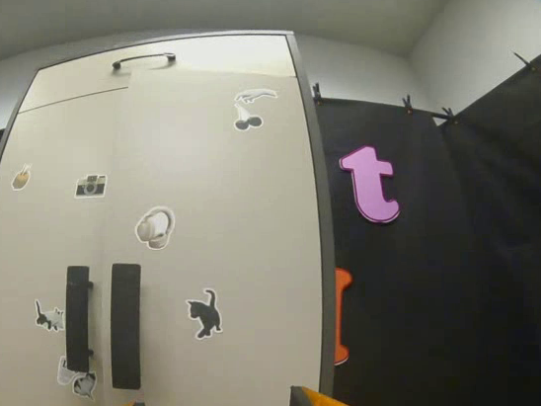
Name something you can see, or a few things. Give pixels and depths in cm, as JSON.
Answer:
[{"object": "cabinet", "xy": [168, 297], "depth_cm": 33.3}]

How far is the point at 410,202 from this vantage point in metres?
0.975

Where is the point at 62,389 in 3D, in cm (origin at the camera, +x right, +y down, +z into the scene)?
(-26.5, 26.7, 27.4)

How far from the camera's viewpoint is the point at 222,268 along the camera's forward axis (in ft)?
1.152

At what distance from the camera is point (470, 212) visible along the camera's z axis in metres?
0.951

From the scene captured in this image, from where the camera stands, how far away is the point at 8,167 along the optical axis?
1.297 ft

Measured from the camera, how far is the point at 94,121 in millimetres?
435

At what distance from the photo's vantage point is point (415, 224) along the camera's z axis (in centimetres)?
94.5

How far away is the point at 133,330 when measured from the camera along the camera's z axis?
290 millimetres

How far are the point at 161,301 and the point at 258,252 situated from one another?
5.16 inches

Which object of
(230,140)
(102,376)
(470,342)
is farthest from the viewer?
(470,342)

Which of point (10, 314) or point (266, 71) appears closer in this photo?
point (10, 314)

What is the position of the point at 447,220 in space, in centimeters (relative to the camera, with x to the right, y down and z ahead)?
(60.1, 3.3, 94.9)

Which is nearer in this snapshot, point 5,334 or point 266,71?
point 5,334

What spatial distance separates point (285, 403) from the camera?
11.50 inches

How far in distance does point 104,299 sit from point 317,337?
0.855ft

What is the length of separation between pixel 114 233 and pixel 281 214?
0.691ft

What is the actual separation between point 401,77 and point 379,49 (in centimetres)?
33.4
